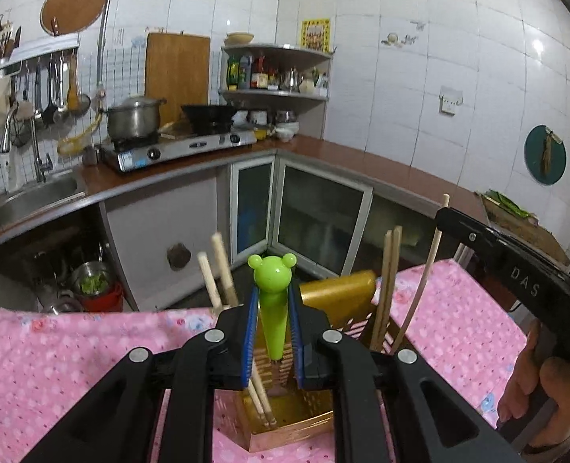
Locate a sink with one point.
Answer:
[34, 199]

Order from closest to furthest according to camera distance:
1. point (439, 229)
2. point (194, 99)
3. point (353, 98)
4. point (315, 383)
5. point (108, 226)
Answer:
point (315, 383), point (439, 229), point (108, 226), point (194, 99), point (353, 98)

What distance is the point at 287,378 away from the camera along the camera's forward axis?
0.799ft

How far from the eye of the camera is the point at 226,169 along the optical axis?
108.2cm

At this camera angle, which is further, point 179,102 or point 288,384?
point 179,102

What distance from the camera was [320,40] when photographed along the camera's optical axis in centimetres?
136.6

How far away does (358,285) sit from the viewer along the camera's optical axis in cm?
19.5

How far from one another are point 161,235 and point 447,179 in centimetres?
160.4

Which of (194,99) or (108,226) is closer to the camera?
(108,226)

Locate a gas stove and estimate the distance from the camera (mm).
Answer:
(177, 147), 882 mm

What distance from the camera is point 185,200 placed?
101.9 cm

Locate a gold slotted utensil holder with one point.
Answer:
(292,421)

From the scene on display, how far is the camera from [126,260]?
2.807 feet

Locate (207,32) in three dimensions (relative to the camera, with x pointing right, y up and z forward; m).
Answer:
(-0.477, 1.278, 1.128)

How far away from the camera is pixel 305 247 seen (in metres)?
1.441

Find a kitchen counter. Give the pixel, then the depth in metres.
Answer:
(352, 155), 1.339 metres

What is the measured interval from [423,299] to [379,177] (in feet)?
2.436

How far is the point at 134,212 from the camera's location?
82.2 cm

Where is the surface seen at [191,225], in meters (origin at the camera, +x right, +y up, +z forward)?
(-0.441, 0.028, 1.107)

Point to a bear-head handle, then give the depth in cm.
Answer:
[272, 290], 11.6 cm

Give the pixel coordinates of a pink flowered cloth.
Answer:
(74, 358)

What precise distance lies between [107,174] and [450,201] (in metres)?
1.456

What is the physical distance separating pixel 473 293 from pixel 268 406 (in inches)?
20.32
